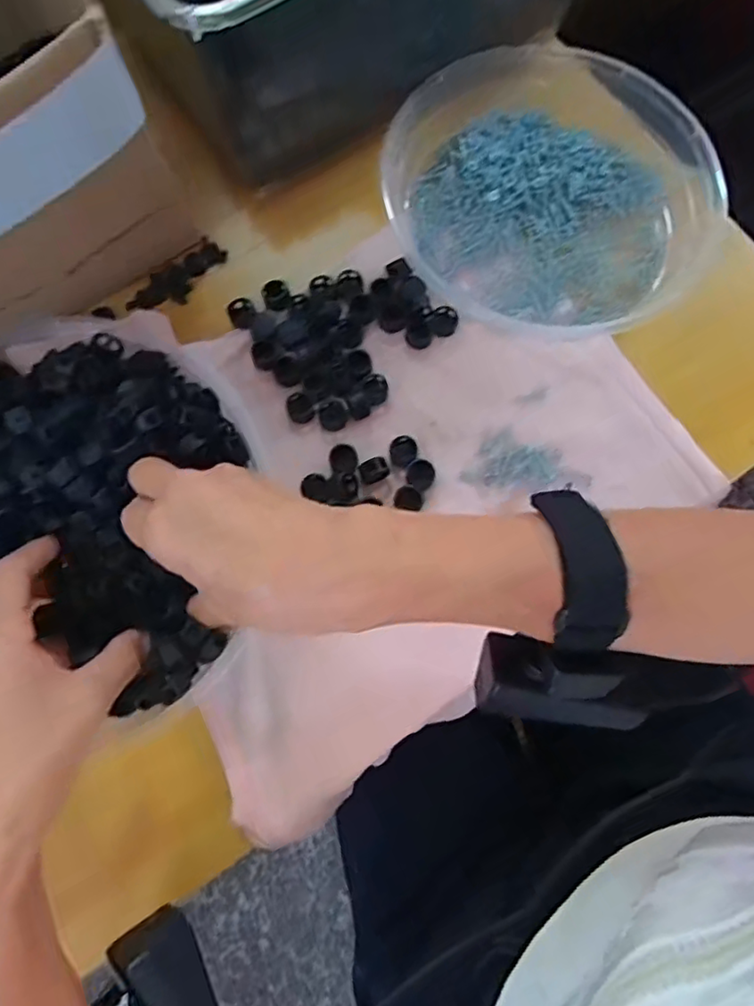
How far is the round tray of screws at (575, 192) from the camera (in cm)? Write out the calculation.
Endpoints: (380, 192), (728, 192)
True size ~ 21.9 cm
Size in pixels = 728 - 380 = 348 px
Focal length ~ 600 px
Depth = focal length * true size / size in pixels = 600 * 21.9 / 348 = 37.8 cm
